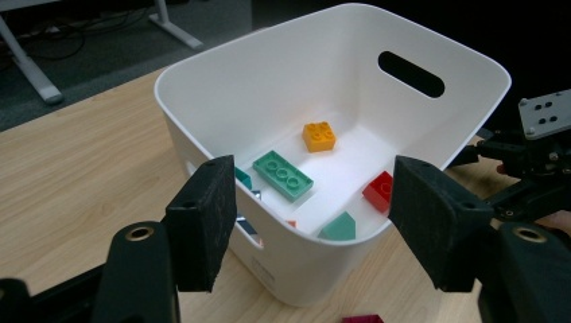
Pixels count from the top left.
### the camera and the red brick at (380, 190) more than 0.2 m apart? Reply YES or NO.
YES.

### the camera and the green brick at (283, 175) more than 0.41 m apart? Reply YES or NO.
NO.

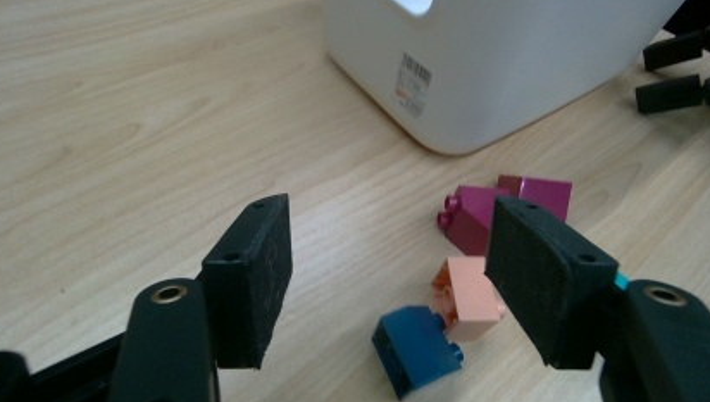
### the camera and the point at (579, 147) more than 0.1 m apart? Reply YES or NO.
YES.

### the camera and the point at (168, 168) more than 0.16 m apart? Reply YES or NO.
YES.

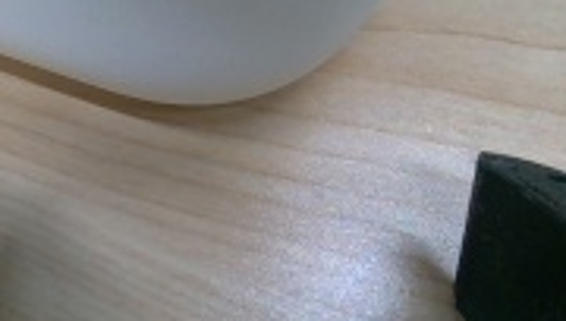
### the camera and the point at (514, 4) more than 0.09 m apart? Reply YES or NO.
YES.

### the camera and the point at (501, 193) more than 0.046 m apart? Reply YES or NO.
YES.

